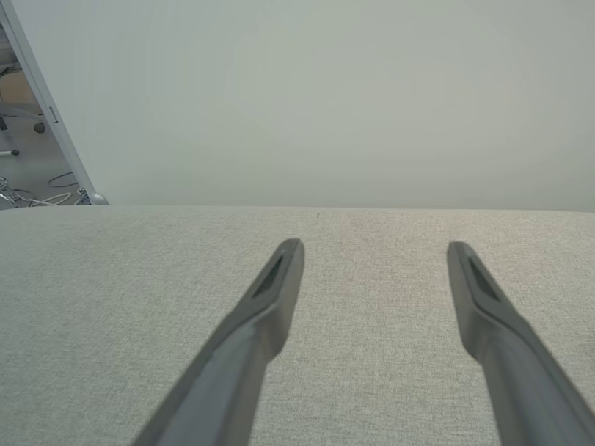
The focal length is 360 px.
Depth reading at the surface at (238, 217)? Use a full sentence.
The surface at (238, 217) appears at a camera distance of 527 mm.
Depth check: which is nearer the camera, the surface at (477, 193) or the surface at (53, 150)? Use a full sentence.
Between the surface at (477, 193) and the surface at (53, 150), the lens is nearest to the surface at (477, 193).
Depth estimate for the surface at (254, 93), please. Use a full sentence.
The z-distance from the camera to the surface at (254, 93) is 685 mm.
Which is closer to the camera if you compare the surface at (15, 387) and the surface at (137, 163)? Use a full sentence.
The surface at (15, 387) and the surface at (137, 163) differ in depth, and the closer of them is the surface at (15, 387).
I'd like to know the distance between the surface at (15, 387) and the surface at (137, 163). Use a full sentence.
The actual distance between the surface at (15, 387) and the surface at (137, 163) is close to 623 mm.
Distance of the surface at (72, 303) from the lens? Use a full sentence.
By my estimate, the surface at (72, 303) is 401 mm from the camera.
